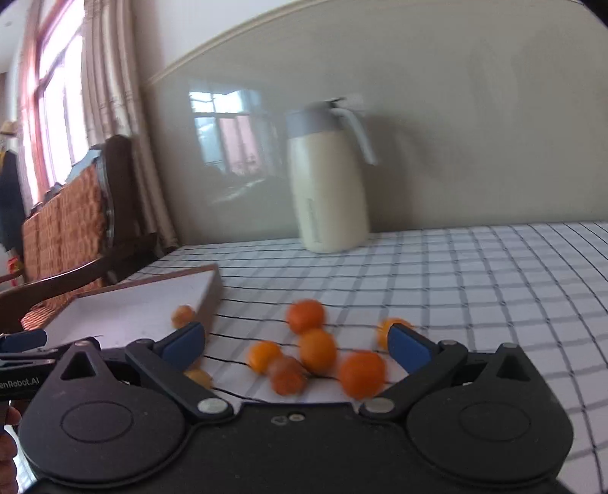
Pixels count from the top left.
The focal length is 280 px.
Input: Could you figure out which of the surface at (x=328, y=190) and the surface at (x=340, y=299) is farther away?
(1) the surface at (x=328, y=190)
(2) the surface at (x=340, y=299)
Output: 1
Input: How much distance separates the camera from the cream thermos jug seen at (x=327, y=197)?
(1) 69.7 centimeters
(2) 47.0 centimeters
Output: 2
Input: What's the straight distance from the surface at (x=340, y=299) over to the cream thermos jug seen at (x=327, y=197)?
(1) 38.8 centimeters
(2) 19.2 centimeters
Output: 2
